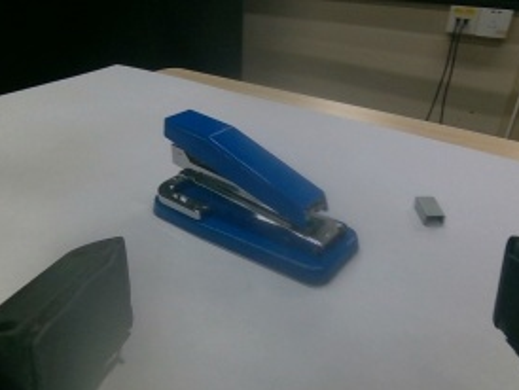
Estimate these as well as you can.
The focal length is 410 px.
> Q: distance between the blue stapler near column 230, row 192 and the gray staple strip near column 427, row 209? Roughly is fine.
128 millimetres
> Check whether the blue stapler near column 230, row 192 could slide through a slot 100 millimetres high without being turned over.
yes
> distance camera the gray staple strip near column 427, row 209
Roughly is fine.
269 millimetres
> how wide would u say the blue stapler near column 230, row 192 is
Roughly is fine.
59 millimetres
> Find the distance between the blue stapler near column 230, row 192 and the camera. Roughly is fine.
247 millimetres
